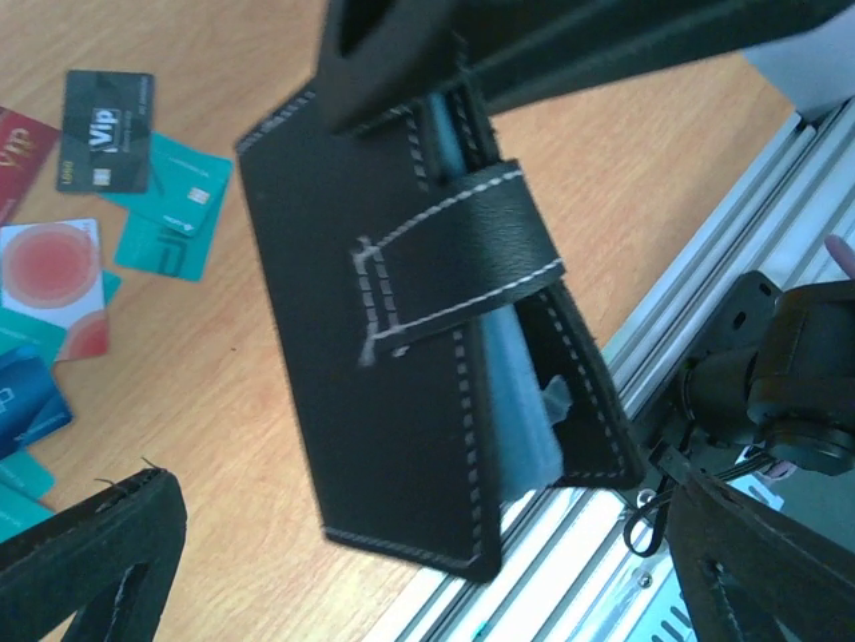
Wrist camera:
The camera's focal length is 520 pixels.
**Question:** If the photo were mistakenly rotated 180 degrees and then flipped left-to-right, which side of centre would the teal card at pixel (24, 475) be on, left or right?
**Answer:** Left

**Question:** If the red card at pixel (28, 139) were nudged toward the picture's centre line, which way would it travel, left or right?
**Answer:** Right

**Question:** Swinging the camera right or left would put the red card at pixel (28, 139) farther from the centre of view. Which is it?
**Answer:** Right

